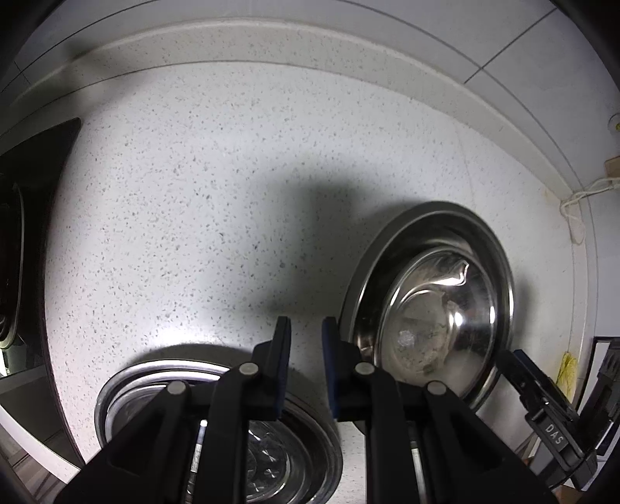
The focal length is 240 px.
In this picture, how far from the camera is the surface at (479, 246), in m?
I'd say 0.153 metres.

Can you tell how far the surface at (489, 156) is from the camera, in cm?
Around 24.0 centimetres.

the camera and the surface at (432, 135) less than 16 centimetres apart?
no

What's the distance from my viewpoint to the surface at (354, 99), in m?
It's roughly 0.196 metres from the lens.

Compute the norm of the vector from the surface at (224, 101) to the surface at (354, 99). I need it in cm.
My estimate is 12.6 centimetres.

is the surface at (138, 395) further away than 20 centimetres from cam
no

